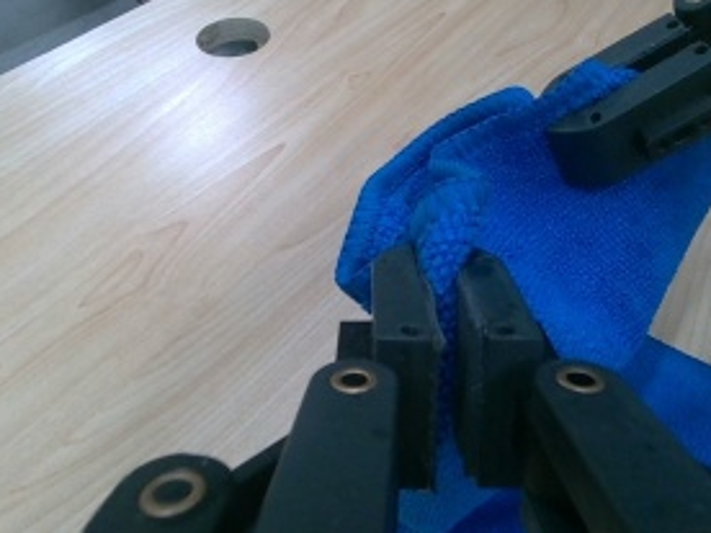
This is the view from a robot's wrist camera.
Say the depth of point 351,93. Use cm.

33.9 cm

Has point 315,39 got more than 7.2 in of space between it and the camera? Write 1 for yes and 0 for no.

1

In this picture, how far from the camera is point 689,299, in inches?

9.6 in

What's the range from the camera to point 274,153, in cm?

30.8 cm

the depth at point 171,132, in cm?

32.0 cm

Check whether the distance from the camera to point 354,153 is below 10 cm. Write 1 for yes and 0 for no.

0

